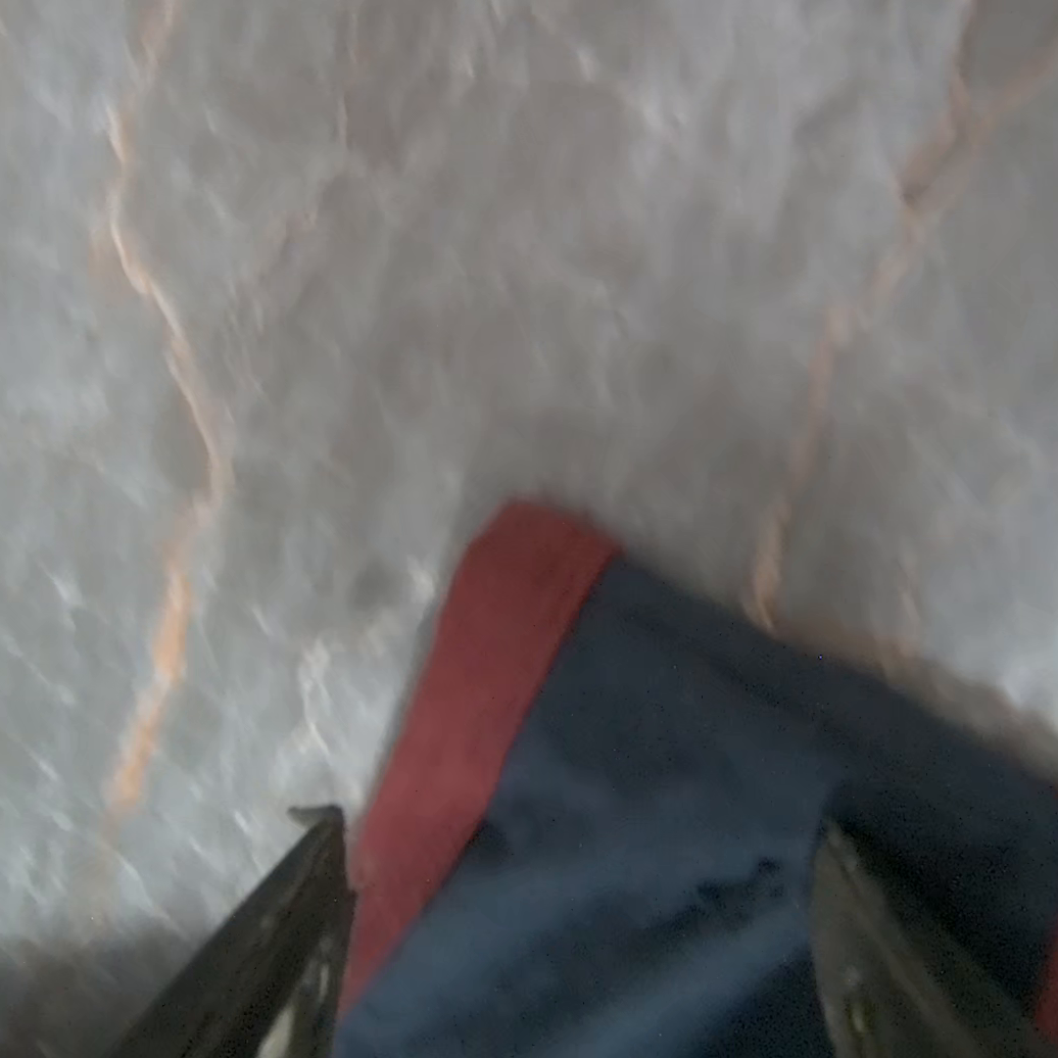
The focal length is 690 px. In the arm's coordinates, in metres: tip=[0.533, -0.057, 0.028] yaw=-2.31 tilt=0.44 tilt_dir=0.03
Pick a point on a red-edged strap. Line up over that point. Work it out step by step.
Red-edged strap: at (536, 559)
Where the gripper would land: (606, 796)
Offset right in the picture ≈ -0.010 m
Offset up in the picture ≈ 0.035 m
Picture right, in the arm's axes = (cos(yaw), sin(yaw)) = (cos(-2.31), sin(-2.31)) = (-0.674, -0.739)
Picture up, in the arm's axes = (-sin(yaw), cos(yaw)) = (0.739, -0.674)
Move = offset right × picture right + offset up × picture up = -0.010 × (-0.674, -0.739) + 0.035 × (0.739, -0.674) = (0.033, -0.016) m
Target = tip + move = (0.533, -0.057) + (0.033, -0.016) = (0.566, -0.073) m
Distance to move = √(0.033² + (-0.016)²) = 0.037 m
Already lined up (within 0.02 m)? 0.037 ≥ 0.02, so no
